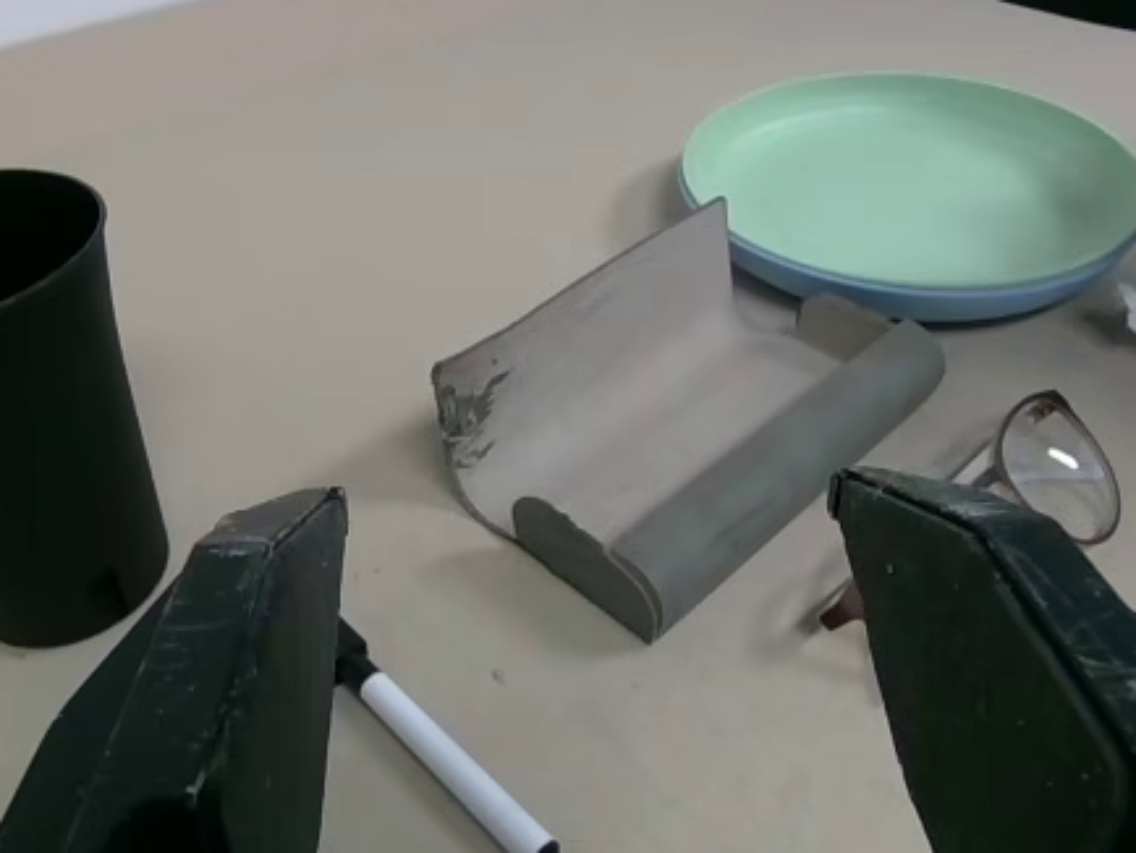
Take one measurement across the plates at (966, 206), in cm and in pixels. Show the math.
Actual size ≈ 18.4 cm
Endpoints: (683, 144), (1133, 243)
Size in pixels = sqrt((1133 - 683)^2 + (243 - 144)^2) = 461 px
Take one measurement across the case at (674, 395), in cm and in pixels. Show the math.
Actual size ≈ 10.4 cm
Endpoints: (575, 284), (788, 522)
Size in pixels = sqrt((788 - 575)^2 + (522 - 284)^2) = 319 px
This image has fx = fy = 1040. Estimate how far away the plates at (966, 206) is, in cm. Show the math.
Distance = focal length * actual size / size in pixels = 1040 * 18.4 / 461 = 41.5 cm
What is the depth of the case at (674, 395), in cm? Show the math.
Distance = focal length * actual size / size in pixels = 1040 * 10.4 / 319 = 33.9 cm
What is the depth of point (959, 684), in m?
0.080
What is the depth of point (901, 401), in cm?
33.8
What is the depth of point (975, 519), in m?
0.081
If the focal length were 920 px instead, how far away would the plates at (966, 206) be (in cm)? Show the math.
Distance = focal length * actual size / size in pixels = 920 * 18.4 / 461 = 36.7 cm
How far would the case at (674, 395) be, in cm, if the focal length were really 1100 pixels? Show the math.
Distance = focal length * actual size / size in pixels = 1100 * 10.4 / 319 = 35.9 cm
